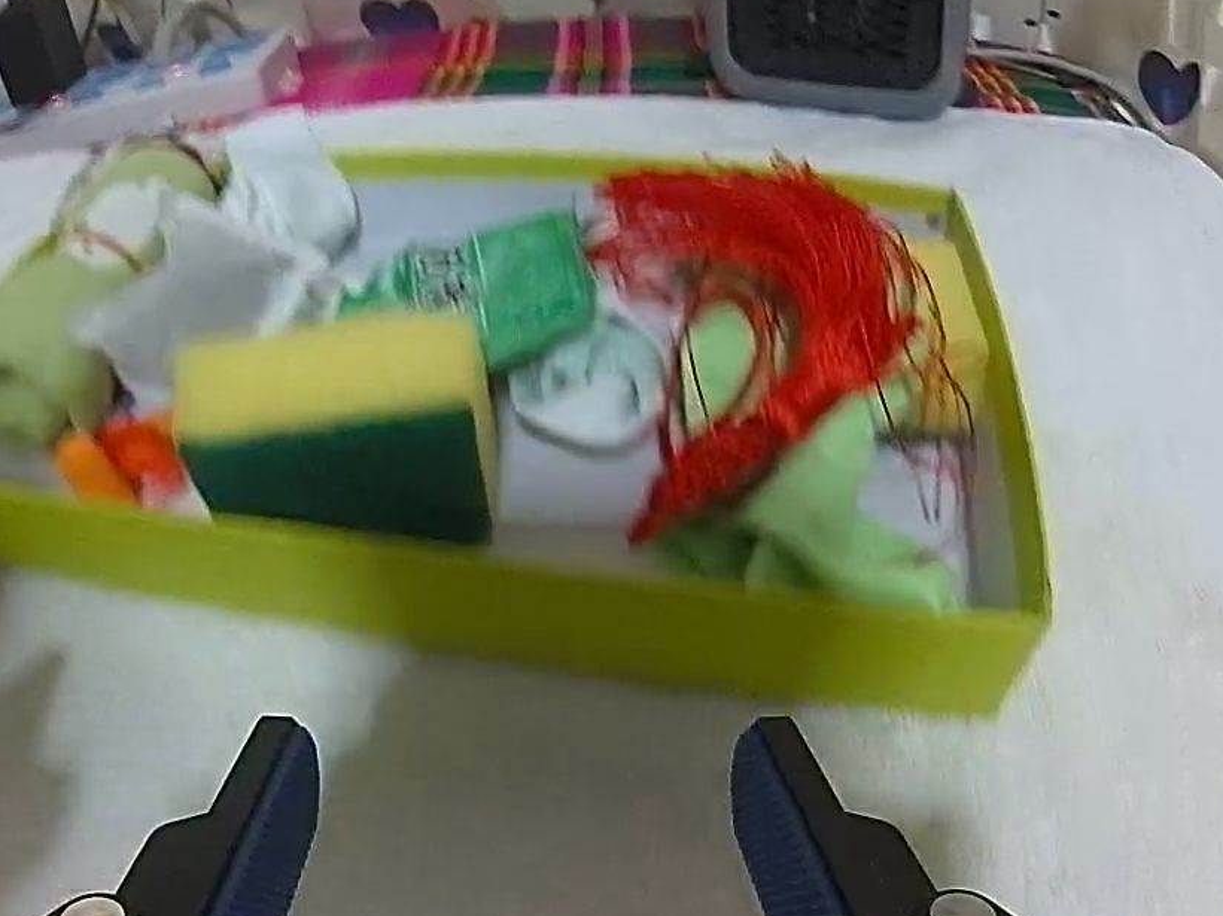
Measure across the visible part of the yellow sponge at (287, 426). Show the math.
Real size ~ 6.0 cm
Edges: (175, 426), (495, 426)
Apparent size = 495 - 175 = 320 px
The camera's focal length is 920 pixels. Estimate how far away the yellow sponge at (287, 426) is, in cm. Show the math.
Distance from the camera = focal length * real size / apparent size = 920 * 6.0 / 320 = 17.2 cm
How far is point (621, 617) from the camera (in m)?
0.155
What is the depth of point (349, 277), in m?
0.276
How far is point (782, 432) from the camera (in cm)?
15.7
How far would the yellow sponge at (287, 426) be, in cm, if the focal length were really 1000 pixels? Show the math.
Distance from the camera = focal length * real size / apparent size = 1000 * 6.0 / 320 = 18.8 cm
